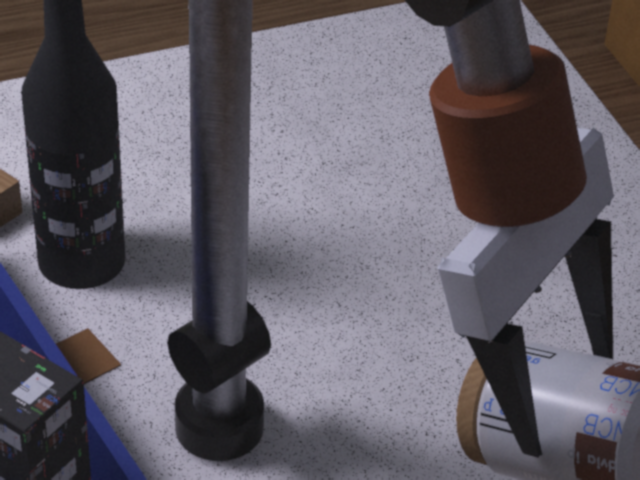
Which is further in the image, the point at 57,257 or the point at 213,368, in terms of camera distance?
the point at 57,257

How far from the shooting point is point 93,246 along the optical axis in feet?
4.887

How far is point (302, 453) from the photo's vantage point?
54.88 inches

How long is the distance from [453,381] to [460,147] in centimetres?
56.1

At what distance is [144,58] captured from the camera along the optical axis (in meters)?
1.761

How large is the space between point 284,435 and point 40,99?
0.326 metres

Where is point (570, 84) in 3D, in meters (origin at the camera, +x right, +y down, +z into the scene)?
(0.247, -0.153, 1.756)

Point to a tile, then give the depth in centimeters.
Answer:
[87, 355], 145.9 centimeters

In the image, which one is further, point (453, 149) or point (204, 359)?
point (204, 359)

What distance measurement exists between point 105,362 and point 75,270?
0.310ft

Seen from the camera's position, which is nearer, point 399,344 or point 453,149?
point 453,149

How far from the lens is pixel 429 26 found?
181.8 cm

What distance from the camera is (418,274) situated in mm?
1548

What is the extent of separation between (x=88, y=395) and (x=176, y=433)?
9.5cm

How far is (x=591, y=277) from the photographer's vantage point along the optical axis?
1037mm

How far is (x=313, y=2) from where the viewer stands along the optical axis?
3306 millimetres

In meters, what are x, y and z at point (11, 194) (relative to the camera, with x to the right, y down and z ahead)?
(-0.271, -0.040, 1.562)

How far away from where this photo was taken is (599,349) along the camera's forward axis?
106.7cm
